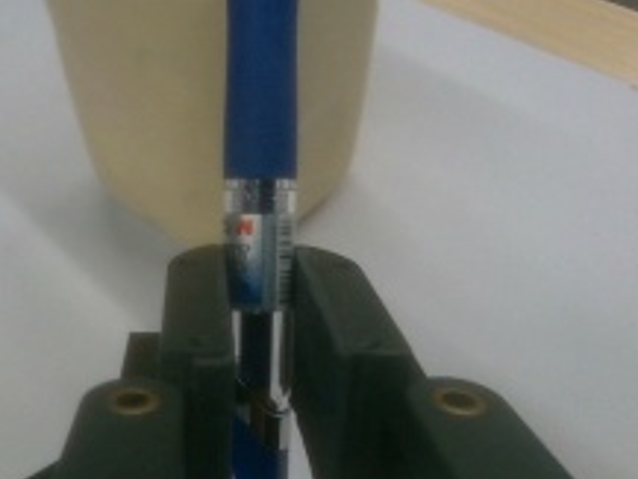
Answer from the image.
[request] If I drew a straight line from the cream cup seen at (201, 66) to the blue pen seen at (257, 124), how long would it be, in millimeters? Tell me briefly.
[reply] Roughly 82 mm in a straight line.
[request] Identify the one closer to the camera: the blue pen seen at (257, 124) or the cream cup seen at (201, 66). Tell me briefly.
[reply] Should be the blue pen.
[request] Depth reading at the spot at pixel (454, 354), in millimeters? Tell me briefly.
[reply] Maybe 217 mm.
